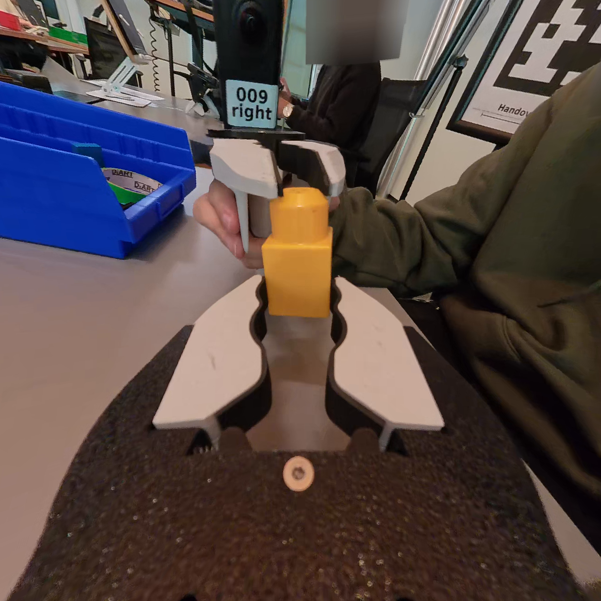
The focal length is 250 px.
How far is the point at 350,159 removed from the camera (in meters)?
1.08

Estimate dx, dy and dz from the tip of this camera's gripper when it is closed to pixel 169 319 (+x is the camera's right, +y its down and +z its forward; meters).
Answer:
(-0.117, 0.027, 0.083)

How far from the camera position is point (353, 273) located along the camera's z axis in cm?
33.6

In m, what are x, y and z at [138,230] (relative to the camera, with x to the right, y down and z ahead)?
(-0.167, -0.071, 0.259)

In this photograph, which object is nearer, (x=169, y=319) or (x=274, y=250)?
(x=274, y=250)

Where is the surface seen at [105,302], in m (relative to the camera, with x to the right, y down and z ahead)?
(-0.173, 0.002, 0.224)

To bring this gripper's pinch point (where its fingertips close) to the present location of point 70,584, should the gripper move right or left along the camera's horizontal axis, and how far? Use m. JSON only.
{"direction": "left", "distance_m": 0.033}

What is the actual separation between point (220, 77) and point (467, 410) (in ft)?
0.80

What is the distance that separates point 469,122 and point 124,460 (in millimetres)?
813

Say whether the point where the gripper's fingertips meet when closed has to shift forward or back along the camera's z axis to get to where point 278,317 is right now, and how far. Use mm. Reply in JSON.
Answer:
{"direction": "forward", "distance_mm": 117}

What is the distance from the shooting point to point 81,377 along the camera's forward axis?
17.1 centimetres

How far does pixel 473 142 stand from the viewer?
238.9 cm

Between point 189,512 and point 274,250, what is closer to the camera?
point 189,512

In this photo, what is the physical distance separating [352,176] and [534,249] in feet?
3.23

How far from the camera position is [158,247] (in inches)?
12.04

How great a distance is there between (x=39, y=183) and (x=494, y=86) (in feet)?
2.60

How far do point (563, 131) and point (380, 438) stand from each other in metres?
0.37

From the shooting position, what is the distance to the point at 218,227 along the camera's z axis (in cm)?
19.6

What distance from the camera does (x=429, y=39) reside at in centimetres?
290.0

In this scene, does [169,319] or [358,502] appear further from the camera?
[169,319]

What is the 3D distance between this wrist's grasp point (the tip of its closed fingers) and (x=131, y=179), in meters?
0.38

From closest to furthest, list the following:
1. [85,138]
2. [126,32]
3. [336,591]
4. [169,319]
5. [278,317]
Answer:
[336,591]
[169,319]
[278,317]
[85,138]
[126,32]

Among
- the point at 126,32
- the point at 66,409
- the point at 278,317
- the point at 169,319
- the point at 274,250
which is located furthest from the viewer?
the point at 126,32

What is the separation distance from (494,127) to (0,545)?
864 mm

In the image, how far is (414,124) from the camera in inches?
126.62

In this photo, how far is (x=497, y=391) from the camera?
26.3 cm

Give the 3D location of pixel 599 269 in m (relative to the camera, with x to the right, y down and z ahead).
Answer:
(0.281, -0.029, 0.237)
